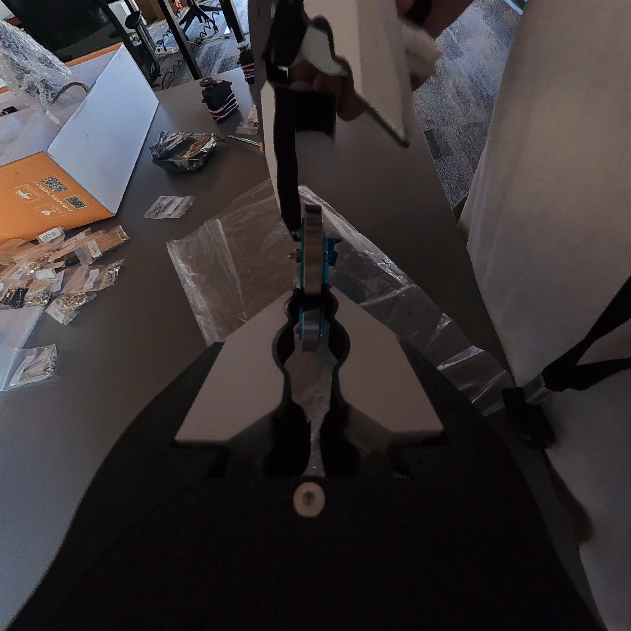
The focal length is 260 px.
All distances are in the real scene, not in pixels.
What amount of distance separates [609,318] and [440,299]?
96 mm

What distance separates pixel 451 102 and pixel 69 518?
2232 mm

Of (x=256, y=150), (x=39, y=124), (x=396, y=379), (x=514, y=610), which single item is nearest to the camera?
(x=514, y=610)

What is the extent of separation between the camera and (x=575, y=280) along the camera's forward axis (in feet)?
0.459

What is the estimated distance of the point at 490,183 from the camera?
19.6 centimetres

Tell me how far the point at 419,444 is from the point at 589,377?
0.426 ft

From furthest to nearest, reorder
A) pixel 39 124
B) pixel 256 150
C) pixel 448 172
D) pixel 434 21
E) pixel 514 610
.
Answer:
pixel 448 172 → pixel 39 124 → pixel 256 150 → pixel 434 21 → pixel 514 610

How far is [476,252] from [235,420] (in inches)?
8.53

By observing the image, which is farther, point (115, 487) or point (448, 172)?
point (448, 172)

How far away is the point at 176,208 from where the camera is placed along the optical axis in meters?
0.329

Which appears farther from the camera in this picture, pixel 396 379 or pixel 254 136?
pixel 254 136

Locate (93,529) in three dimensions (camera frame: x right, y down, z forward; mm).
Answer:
(-41, 40, 49)

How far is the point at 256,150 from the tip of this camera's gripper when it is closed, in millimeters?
303

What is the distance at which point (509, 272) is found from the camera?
177 mm

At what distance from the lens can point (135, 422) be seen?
6.8cm

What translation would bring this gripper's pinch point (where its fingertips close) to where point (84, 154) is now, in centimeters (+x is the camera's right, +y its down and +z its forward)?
(-28.0, -18.1, 16.8)

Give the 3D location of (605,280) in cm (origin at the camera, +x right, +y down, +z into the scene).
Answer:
(13.9, -1.7, 12.6)

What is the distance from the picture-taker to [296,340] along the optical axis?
0.211 metres

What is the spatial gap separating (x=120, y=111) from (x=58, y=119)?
88 millimetres

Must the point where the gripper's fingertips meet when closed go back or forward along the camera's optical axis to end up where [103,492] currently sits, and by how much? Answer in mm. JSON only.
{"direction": "back", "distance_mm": 99}

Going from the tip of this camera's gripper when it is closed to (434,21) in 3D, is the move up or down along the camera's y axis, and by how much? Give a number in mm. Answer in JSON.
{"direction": "up", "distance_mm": 171}

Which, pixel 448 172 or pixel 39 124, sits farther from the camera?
pixel 448 172

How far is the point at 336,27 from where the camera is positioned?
0.108m

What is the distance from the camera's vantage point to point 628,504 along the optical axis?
4.63 inches

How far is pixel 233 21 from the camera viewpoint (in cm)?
185.1

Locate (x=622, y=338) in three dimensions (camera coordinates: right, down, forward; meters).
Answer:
(0.135, 0.010, 0.116)

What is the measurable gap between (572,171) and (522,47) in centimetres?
8.6
